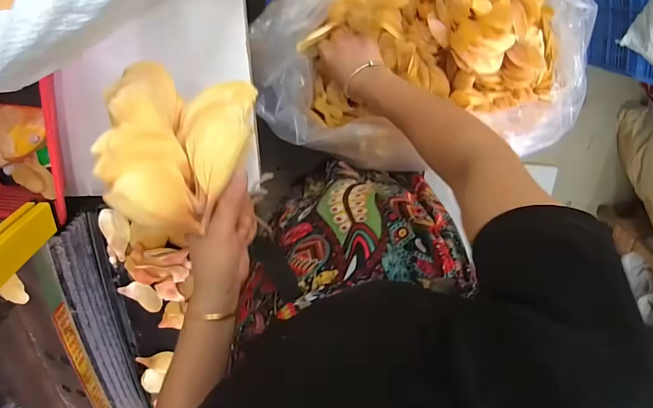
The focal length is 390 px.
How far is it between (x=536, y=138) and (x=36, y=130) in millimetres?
733

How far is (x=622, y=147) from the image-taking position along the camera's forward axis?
126.1 cm

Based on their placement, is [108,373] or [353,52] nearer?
[353,52]

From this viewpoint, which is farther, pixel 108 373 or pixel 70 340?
pixel 108 373

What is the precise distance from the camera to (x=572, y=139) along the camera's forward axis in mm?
1446

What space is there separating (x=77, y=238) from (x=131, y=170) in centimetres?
31.6

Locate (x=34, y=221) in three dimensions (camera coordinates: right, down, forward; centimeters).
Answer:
(-23.8, 1.8, 25.9)

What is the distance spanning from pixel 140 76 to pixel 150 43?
0.170 metres

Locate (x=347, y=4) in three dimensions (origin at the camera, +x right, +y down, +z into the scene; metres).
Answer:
(0.037, -0.290, 0.521)

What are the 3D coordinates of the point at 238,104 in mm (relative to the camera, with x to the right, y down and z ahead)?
(-77, -88, 333)

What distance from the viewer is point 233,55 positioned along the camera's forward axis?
0.450 m

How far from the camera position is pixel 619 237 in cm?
122.2

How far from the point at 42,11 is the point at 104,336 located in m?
0.586

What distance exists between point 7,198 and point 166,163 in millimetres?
447

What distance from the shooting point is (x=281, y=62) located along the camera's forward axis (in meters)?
0.516

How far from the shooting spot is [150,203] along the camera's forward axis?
0.279 meters

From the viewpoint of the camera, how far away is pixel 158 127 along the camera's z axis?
0.960 feet

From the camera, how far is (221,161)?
312 millimetres

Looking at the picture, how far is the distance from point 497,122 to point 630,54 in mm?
698

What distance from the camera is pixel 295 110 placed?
54.2cm
